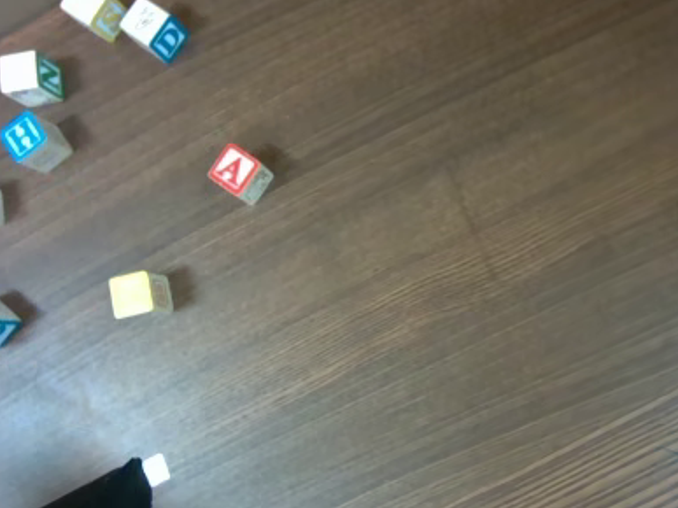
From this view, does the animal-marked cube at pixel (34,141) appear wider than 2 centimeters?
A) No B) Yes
B)
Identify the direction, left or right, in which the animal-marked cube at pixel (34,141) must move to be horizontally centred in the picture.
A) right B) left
A)
